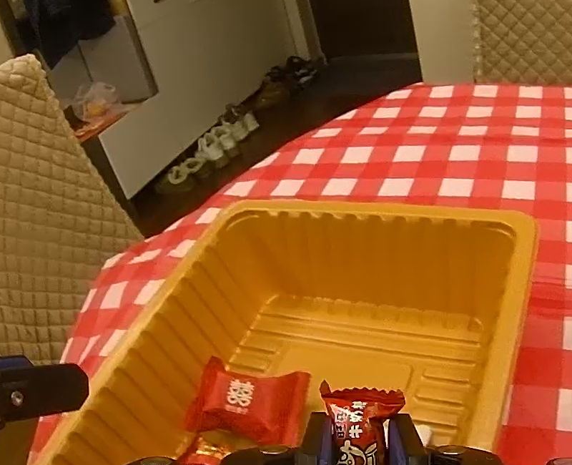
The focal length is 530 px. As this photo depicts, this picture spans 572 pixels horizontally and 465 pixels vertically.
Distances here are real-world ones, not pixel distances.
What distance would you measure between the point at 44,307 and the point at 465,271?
0.79 m

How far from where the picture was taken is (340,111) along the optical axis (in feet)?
8.61

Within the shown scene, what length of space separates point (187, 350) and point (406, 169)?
27.5cm

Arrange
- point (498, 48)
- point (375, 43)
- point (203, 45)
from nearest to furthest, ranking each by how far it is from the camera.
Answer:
1. point (498, 48)
2. point (203, 45)
3. point (375, 43)

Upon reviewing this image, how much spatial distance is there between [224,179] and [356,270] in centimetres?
202.9

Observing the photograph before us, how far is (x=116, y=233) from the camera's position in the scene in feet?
3.37

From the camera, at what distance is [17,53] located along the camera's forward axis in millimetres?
1995

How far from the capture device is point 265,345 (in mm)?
354

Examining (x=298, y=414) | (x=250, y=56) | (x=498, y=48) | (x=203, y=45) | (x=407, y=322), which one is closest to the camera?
(x=298, y=414)

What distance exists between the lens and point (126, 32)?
2.11 metres

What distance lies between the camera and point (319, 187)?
1.677ft

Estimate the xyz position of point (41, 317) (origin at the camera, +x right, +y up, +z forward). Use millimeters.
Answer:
(-439, -138, 871)

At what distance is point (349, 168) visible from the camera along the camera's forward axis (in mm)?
522

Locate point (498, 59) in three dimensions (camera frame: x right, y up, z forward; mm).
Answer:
(463, 403, 1095)

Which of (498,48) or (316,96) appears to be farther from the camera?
(316,96)

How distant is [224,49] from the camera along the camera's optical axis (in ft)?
8.73

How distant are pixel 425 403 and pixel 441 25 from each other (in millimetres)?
1310

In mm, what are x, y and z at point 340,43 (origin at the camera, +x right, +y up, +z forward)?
(319, 1214, 3260)

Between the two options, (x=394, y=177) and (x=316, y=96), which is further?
(x=316, y=96)

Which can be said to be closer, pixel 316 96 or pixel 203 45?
pixel 203 45

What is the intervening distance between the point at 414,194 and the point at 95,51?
2.14 metres

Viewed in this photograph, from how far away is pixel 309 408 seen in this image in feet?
0.99

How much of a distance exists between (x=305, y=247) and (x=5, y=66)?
77.4cm
